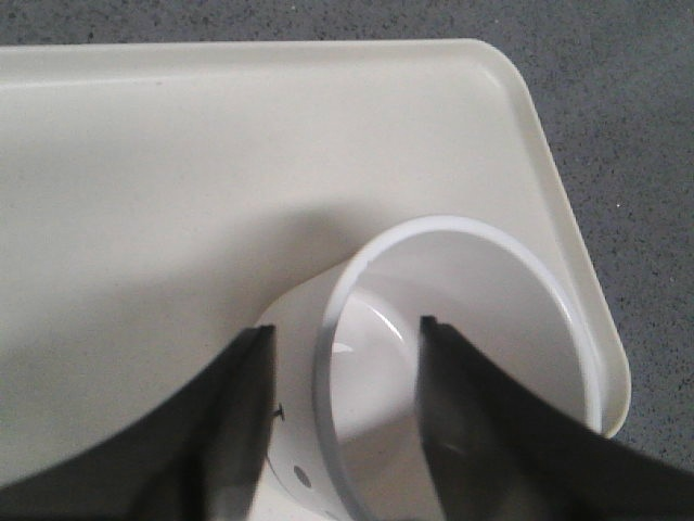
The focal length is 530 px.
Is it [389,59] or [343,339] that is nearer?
[343,339]

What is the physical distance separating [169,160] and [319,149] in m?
0.067

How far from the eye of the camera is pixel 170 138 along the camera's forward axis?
0.212 metres

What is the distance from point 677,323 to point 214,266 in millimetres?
291

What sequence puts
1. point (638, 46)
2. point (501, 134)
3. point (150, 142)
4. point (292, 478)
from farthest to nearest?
point (638, 46), point (501, 134), point (150, 142), point (292, 478)

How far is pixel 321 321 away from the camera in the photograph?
0.129 meters

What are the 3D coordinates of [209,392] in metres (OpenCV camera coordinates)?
(-0.023, 0.026, 0.088)

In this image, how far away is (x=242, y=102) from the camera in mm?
231

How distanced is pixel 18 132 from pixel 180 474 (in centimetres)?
16.4

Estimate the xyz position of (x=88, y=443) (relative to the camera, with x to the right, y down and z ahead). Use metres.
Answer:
(-0.084, 0.067, 0.174)

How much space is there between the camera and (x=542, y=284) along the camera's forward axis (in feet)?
0.548

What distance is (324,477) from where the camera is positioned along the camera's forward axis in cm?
12.6

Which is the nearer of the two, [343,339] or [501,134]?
[343,339]

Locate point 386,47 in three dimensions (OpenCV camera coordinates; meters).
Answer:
(0.019, -0.095, 0.268)

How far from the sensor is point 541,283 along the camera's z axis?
0.548 feet

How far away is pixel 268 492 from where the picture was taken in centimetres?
19.6

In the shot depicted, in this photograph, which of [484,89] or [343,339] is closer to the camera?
[343,339]

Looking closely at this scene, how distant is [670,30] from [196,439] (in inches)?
19.46

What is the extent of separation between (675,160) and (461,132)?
0.197 metres

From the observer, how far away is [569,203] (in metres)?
0.318

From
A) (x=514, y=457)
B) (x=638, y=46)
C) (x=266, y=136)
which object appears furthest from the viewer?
(x=638, y=46)

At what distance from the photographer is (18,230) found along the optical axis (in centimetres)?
18.0

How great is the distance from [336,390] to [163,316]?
0.075 meters
